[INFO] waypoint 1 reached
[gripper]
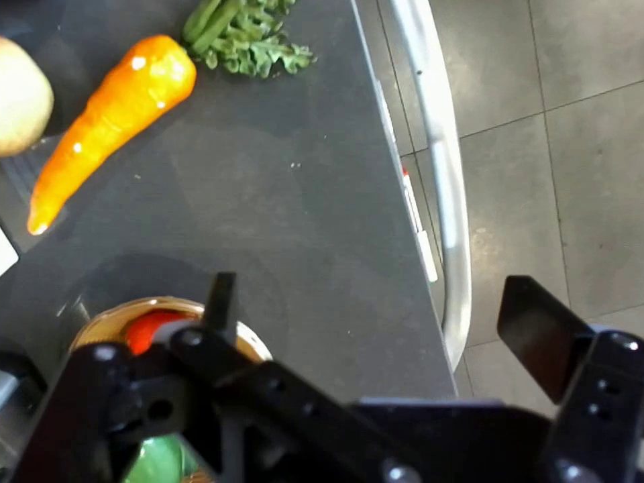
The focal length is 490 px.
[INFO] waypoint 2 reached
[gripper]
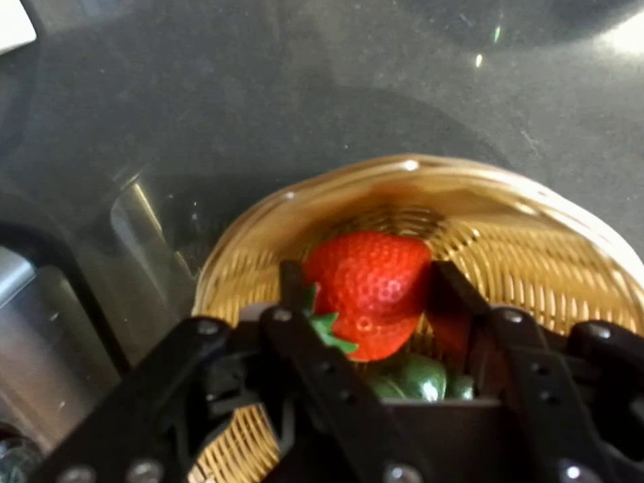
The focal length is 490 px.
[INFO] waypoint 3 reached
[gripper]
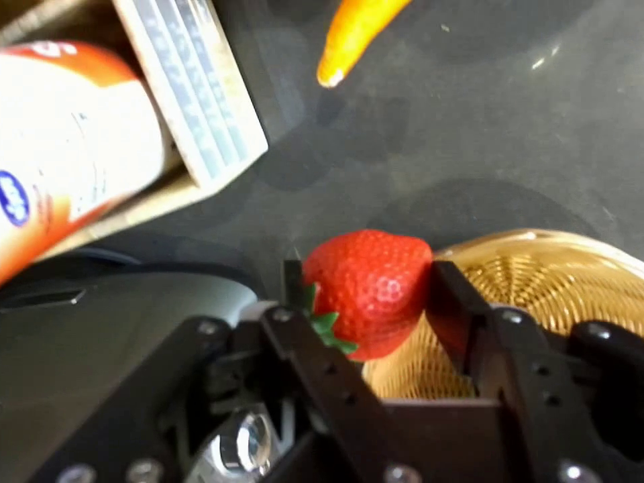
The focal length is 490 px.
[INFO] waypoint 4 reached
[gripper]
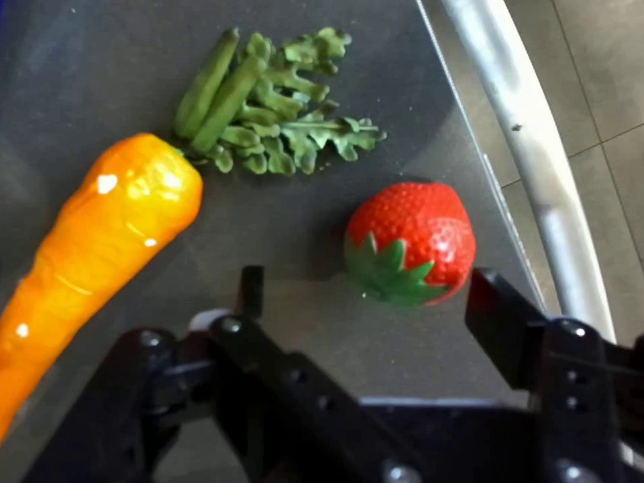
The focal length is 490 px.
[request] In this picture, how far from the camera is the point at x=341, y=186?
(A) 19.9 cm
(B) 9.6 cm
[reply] (A) 19.9 cm
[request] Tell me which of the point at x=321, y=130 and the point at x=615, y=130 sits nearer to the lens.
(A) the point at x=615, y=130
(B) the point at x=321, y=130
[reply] (B) the point at x=321, y=130
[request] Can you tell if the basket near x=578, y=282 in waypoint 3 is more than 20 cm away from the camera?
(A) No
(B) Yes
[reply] (B) Yes
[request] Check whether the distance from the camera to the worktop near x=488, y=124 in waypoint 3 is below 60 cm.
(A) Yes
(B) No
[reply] (A) Yes
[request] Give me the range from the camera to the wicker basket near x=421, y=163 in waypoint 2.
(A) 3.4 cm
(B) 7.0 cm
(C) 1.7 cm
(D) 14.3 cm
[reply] (D) 14.3 cm
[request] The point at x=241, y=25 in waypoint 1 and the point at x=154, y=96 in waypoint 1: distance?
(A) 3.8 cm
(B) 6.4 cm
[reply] (B) 6.4 cm
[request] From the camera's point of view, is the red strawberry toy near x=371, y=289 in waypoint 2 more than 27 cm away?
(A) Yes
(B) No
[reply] (B) No
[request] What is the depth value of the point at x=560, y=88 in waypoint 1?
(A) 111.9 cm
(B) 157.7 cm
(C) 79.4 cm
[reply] (A) 111.9 cm
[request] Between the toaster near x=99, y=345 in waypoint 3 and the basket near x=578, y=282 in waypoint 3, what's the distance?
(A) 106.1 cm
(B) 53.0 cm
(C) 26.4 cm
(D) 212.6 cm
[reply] (C) 26.4 cm
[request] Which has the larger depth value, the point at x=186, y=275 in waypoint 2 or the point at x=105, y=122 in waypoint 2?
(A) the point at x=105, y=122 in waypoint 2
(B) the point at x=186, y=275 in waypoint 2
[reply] (B) the point at x=186, y=275 in waypoint 2
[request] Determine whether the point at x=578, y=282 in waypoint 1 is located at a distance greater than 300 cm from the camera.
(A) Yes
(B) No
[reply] (B) No
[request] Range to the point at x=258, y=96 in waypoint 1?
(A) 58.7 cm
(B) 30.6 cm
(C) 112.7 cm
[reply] (B) 30.6 cm
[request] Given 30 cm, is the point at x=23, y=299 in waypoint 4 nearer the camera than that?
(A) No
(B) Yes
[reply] (B) Yes
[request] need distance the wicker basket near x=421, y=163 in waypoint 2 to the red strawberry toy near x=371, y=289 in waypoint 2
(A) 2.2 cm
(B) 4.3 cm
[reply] (B) 4.3 cm
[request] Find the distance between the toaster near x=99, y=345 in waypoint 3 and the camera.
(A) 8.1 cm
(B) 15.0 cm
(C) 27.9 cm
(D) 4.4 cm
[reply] (C) 27.9 cm
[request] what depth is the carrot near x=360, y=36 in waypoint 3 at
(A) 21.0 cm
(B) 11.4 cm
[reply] (A) 21.0 cm
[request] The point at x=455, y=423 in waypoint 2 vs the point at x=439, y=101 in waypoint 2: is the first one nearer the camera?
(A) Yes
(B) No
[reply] (A) Yes
